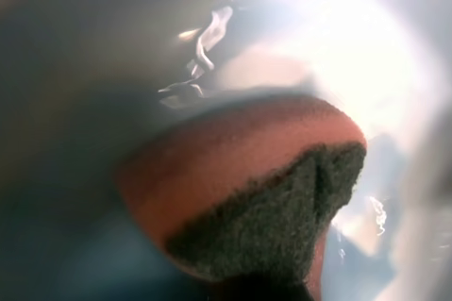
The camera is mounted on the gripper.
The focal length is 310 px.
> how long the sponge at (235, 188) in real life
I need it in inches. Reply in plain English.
close to 2.7 inches
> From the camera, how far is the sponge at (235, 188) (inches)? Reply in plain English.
It's 3.1 inches away.
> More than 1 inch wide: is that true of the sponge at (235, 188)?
yes
